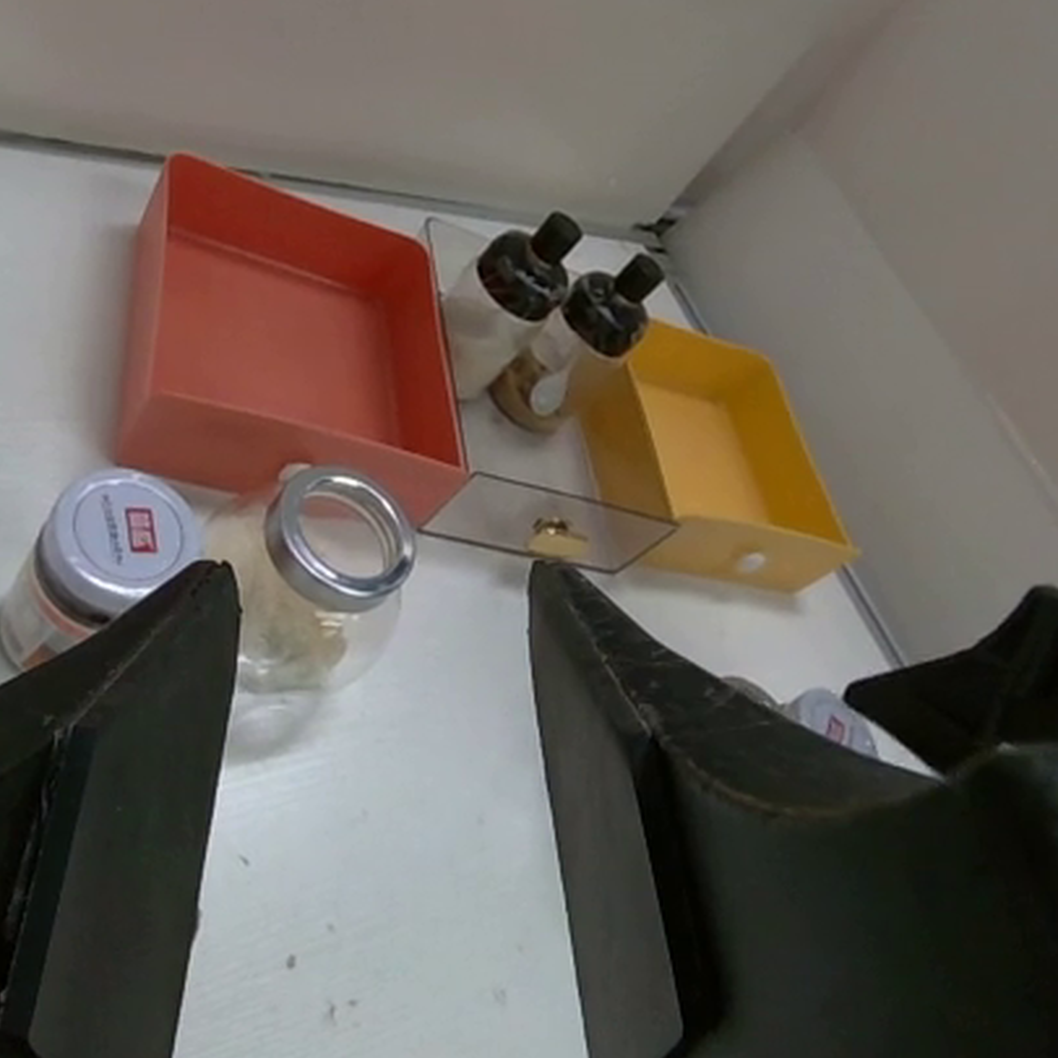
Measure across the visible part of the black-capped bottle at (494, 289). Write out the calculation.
True span: about 6.1 cm
Edge pixels: (468, 265), (540, 330)
Apparent span = sqrt((540 - 468)^2 + (330 - 265)^2) = 97 px
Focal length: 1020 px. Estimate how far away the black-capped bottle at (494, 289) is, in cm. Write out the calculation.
Distance from the camera = focal length * true span / apparent span = 1020 * 6.1 / 97 = 64.1 cm
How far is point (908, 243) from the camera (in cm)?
87.6
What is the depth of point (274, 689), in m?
0.490
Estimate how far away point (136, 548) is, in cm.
40.3
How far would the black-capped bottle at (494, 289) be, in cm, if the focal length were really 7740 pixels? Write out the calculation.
Distance from the camera = focal length * true span / apparent span = 7740 * 6.1 / 97 = 486.7 cm
